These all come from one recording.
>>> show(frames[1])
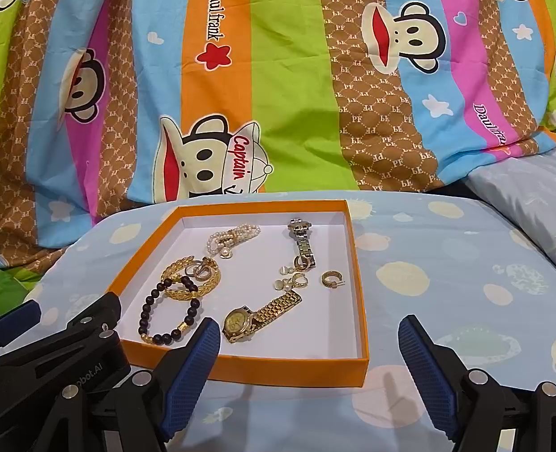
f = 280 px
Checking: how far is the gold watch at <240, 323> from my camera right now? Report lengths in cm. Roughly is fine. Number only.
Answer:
19
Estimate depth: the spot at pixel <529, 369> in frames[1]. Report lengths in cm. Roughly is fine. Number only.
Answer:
11
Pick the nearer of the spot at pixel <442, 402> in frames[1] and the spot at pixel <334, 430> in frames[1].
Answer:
spot at pixel <442, 402> in frames[1]
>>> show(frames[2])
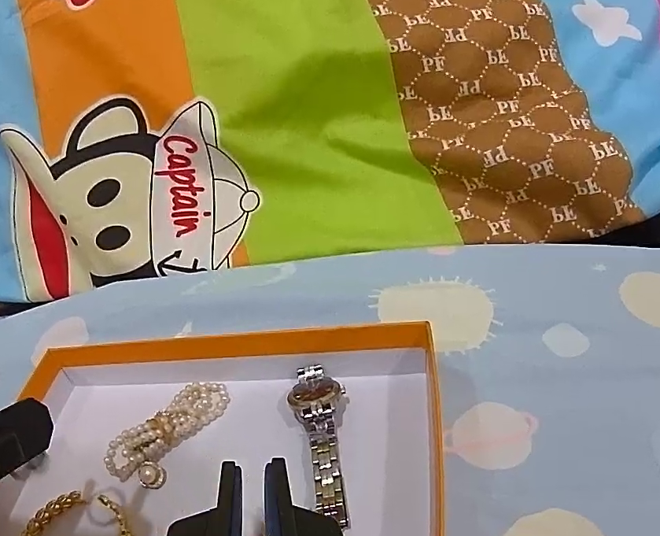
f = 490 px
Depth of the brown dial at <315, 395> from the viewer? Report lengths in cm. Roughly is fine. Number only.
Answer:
21
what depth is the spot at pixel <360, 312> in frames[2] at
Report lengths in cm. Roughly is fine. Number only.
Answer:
27
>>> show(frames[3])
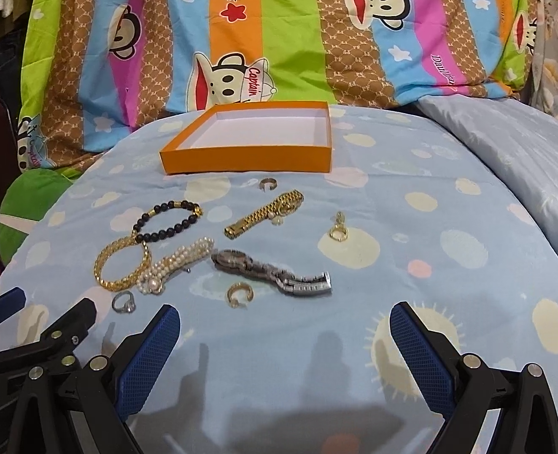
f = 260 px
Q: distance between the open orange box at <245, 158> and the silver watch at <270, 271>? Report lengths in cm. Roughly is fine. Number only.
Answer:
16
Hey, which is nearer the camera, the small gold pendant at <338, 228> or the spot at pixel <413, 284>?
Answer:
spot at pixel <413, 284>
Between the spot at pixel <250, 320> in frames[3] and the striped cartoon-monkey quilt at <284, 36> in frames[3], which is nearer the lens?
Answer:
spot at pixel <250, 320> in frames[3]
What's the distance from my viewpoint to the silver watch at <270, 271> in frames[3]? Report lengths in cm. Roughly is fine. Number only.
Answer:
18
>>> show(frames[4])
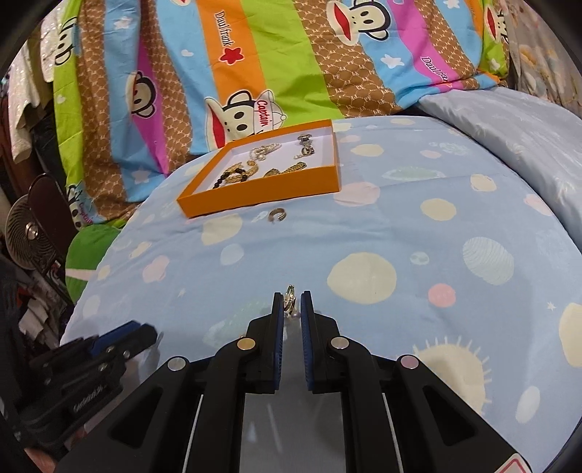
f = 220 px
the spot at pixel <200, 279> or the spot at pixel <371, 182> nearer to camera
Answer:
spot at pixel <200, 279>
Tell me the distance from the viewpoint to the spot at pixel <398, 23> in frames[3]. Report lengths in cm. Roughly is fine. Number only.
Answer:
50
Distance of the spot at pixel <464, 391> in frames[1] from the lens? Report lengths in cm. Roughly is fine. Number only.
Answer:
5
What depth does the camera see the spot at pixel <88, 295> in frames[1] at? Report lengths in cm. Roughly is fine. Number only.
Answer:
25
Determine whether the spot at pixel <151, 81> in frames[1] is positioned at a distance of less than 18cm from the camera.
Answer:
no
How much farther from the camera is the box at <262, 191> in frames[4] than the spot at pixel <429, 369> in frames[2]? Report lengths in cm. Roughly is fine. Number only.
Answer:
5
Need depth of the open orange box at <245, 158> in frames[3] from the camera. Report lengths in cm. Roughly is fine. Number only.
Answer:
29
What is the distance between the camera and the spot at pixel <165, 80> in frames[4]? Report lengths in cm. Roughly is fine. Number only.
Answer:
49
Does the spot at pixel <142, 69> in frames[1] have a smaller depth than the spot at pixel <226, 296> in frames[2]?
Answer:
no
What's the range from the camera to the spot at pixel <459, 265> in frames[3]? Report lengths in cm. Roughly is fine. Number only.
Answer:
17
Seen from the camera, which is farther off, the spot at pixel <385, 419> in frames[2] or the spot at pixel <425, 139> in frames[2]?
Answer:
spot at pixel <425, 139> in frames[2]
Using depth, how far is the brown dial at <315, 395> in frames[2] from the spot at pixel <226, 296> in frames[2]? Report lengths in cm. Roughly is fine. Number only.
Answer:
11
